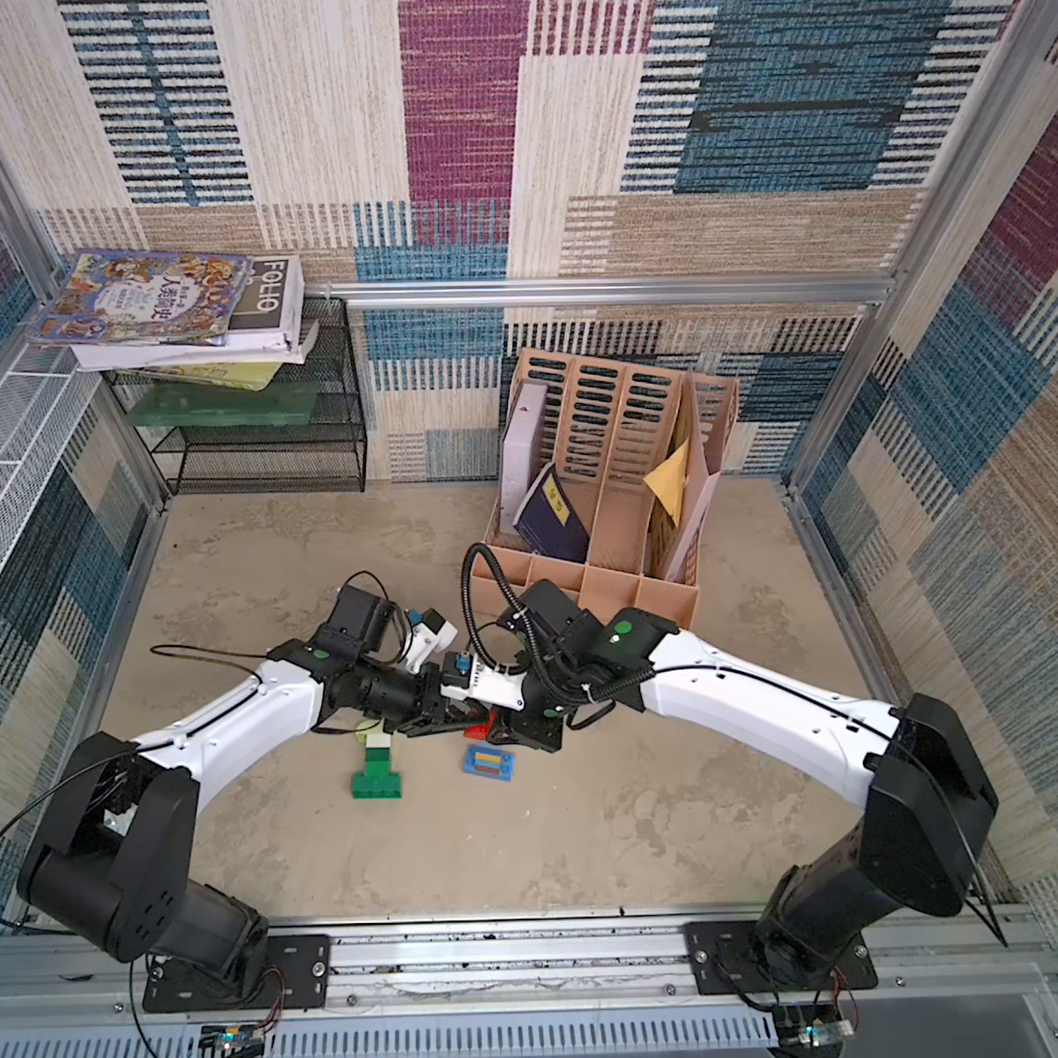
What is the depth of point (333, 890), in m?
0.81
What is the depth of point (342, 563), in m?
1.16
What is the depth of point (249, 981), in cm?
67.2
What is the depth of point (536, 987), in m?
0.74
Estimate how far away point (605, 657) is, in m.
0.58
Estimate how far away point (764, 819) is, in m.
0.85
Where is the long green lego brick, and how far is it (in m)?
(365, 786), 0.865 m
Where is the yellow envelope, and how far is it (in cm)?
(667, 481), 87.9 cm
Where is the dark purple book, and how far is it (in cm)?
(548, 520), 104.3 cm
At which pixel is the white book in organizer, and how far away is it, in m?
(525, 437), 0.997 m
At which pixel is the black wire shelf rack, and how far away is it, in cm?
(210, 435), 116.9 cm
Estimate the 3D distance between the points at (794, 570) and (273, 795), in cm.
89.2
